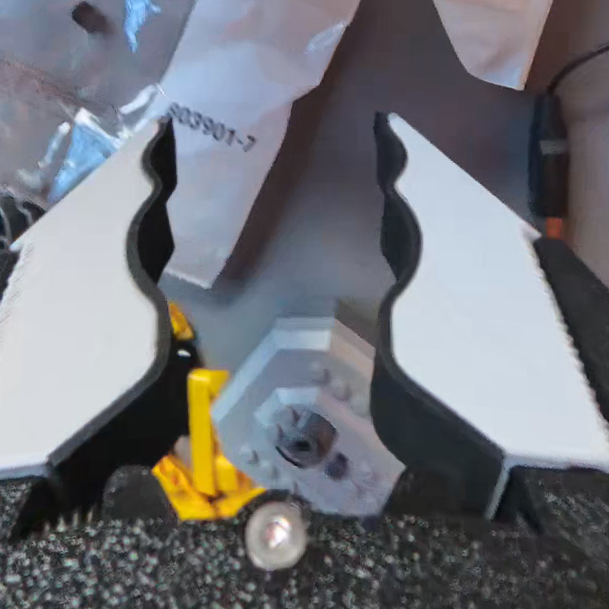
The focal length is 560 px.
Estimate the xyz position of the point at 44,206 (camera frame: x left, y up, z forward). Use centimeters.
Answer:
(9.8, 3.8, 20.4)

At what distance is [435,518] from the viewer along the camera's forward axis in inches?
2.42

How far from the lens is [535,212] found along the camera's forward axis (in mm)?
169

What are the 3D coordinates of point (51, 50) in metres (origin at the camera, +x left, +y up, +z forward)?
(0.089, 0.089, 0.178)

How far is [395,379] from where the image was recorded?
0.249ft

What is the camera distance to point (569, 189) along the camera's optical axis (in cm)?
17.4

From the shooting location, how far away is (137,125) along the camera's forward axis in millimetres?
180

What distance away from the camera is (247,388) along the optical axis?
18.8 centimetres

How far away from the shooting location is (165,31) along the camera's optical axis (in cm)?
16.9

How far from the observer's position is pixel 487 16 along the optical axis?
13.0 cm

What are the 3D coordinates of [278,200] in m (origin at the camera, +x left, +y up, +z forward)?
(0.009, 0.037, 0.191)

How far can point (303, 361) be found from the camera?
0.588ft
